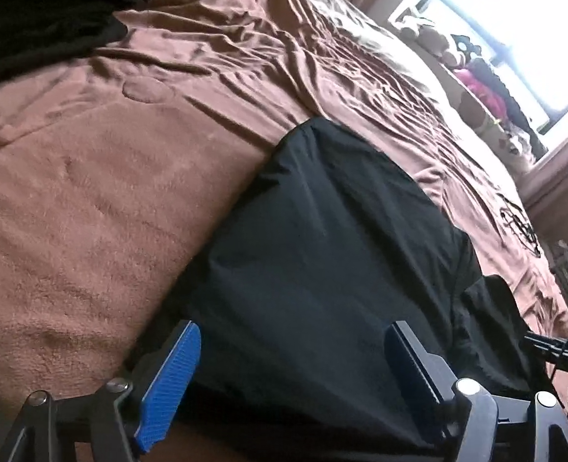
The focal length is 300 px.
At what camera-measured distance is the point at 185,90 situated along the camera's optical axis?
0.275 m

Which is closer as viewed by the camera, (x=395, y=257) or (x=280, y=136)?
(x=395, y=257)

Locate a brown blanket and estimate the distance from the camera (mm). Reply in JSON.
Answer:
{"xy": [57, 207], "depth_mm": 135}

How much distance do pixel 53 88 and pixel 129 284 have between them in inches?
7.72

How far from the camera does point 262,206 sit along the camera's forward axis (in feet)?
0.627

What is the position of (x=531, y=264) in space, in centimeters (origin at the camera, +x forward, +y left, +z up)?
(58.6, -64.5, -8.0)

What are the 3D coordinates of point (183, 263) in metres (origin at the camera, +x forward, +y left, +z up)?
(0.163, 0.057, -0.018)

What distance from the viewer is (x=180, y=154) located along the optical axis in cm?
21.6

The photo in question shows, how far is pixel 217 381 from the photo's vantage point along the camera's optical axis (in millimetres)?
119

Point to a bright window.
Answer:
[547, 10]

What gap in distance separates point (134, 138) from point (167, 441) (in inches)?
7.82

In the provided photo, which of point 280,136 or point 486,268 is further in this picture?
point 486,268

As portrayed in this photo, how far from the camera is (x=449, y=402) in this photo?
0.062 m

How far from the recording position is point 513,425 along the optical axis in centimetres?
4.9

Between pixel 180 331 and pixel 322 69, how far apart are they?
539mm

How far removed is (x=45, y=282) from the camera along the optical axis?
0.109 meters

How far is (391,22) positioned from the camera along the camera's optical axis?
125.7cm

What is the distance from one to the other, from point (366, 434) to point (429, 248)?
0.201 m
